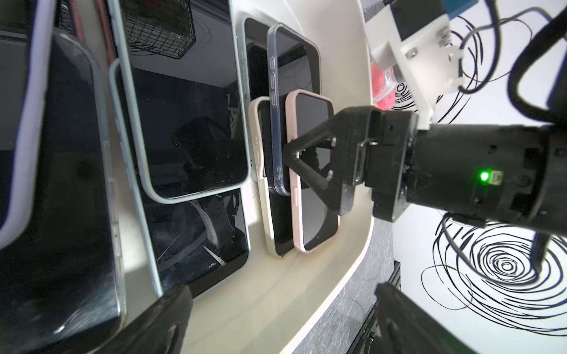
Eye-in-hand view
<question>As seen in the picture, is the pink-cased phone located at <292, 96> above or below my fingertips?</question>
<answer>Above.</answer>
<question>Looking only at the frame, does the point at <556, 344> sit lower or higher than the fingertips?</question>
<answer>Lower.</answer>
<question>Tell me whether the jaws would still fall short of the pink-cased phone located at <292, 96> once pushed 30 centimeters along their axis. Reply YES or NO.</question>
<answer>NO.</answer>
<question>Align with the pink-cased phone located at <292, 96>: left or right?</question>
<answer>Right.</answer>
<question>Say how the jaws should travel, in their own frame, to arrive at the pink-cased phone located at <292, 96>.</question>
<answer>1.0 centimeters to the right; 6.9 centimeters up; 13.3 centimeters forward.</answer>
